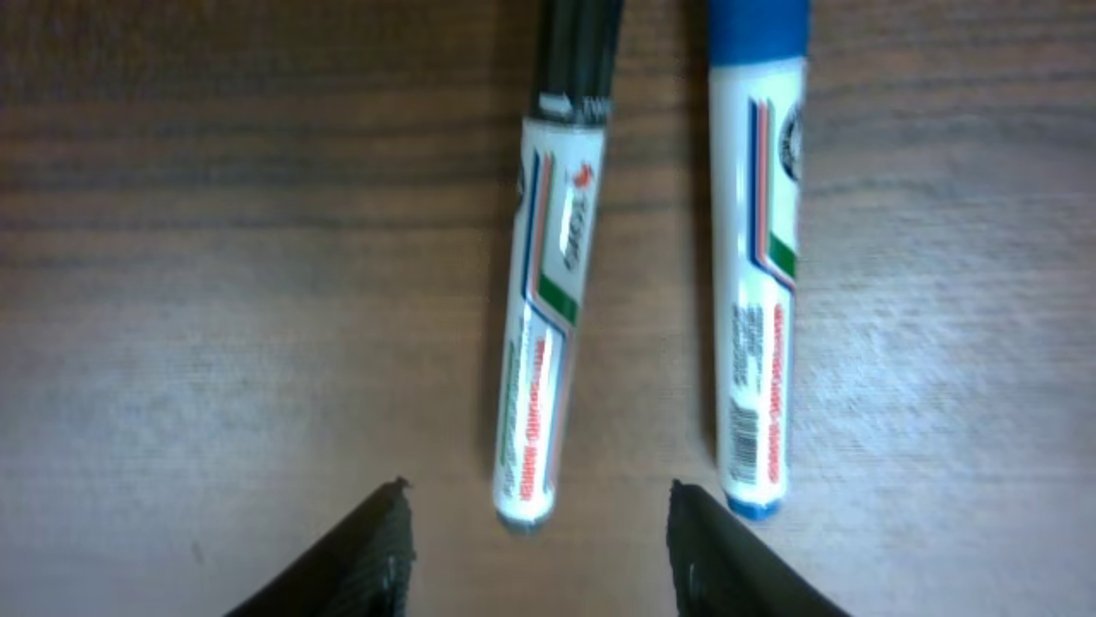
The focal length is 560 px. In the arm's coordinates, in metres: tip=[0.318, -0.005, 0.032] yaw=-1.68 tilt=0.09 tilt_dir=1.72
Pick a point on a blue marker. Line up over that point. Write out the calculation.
Blue marker: at (756, 26)
Where the gripper would land: (555, 404)
Error right in the picture ≈ 0.031 m
Error up in the picture ≈ 0.075 m
Picture right, in the arm's axes = (cos(yaw), sin(yaw)) = (cos(-1.68), sin(-1.68)) = (-0.109, -0.994)
Picture up, in the arm's axes = (-sin(yaw), cos(yaw)) = (0.994, -0.109)
Move = error right × picture right + error up × picture up = 0.031 × (-0.109, -0.994) + 0.075 × (0.994, -0.109) = (0.071, -0.039) m
Target = tip + move = (0.318, -0.005) + (0.071, -0.039) = (0.389, -0.044) m
Length of the move = √(0.071² + (-0.039)²) = 0.081 m
Already lined up (within 0.02 m)? 0.081 ≥ 0.02, so no
